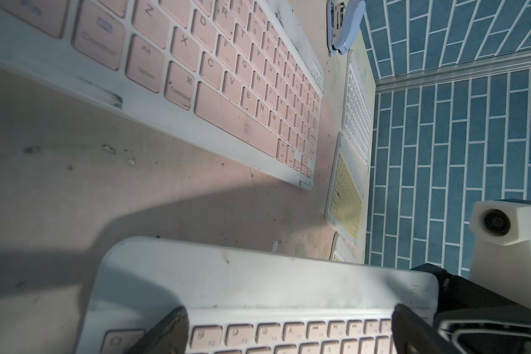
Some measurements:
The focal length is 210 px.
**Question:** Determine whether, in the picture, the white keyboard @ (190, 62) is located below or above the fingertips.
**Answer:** Above

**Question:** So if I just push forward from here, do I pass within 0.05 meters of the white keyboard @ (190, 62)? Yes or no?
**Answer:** No

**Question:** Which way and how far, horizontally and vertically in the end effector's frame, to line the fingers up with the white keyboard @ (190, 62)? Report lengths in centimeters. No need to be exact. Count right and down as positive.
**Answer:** -5, -9

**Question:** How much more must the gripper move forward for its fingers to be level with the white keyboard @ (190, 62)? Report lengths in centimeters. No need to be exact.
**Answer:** 7

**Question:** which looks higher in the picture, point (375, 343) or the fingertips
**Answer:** The fingertips

